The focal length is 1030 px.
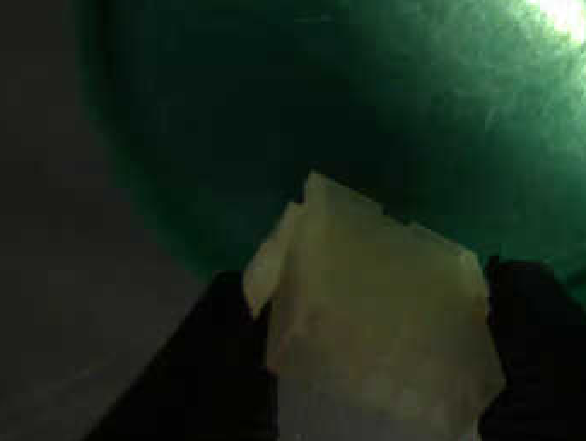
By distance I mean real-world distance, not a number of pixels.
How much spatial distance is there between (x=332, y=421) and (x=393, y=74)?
63 millimetres

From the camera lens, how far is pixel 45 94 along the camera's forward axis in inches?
6.06

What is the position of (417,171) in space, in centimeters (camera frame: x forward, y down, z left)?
(15.4, -0.7, -1.9)

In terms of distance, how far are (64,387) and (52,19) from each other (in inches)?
2.41

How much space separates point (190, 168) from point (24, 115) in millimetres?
25

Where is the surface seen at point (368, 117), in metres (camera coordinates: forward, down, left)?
(0.150, -0.015, -0.011)

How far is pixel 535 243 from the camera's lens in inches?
6.24

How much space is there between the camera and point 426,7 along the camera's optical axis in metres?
0.143

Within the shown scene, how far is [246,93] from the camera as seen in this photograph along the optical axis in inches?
5.86

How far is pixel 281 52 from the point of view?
5.75 inches

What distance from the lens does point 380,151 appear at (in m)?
0.152

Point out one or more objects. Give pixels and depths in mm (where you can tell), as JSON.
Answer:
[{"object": "green lid", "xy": [445, 17], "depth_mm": 143}, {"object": "white terminal", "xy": [376, 317]}]

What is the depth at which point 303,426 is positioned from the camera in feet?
0.583

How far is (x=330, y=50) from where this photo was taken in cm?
14.6

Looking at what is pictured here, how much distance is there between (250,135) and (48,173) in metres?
0.031
